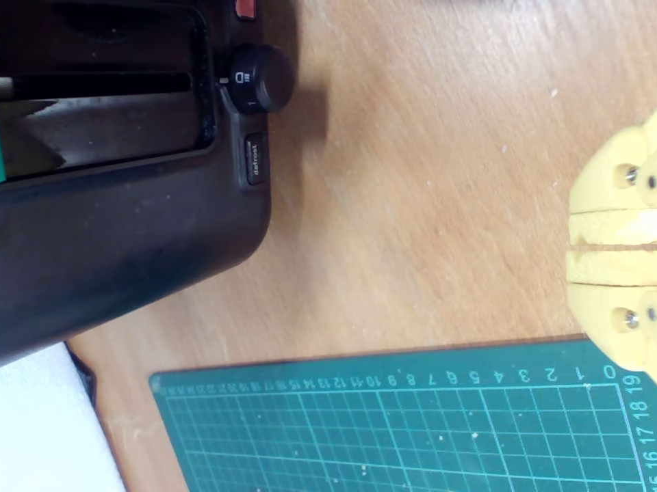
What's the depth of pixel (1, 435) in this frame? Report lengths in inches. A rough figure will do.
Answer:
20 in
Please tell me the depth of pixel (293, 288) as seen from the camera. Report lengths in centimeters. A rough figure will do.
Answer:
38 cm
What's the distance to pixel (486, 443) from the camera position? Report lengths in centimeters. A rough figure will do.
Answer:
33 cm
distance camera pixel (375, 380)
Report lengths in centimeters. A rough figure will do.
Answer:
36 cm
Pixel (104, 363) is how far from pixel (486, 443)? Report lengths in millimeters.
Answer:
432 mm
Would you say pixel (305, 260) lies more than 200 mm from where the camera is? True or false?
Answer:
true
